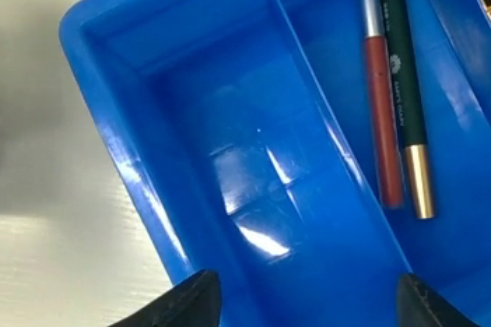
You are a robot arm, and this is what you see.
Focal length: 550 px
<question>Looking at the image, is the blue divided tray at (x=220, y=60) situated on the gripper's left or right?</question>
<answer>left</answer>
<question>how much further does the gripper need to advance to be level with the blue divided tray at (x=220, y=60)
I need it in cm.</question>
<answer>17.7 centimetres</answer>
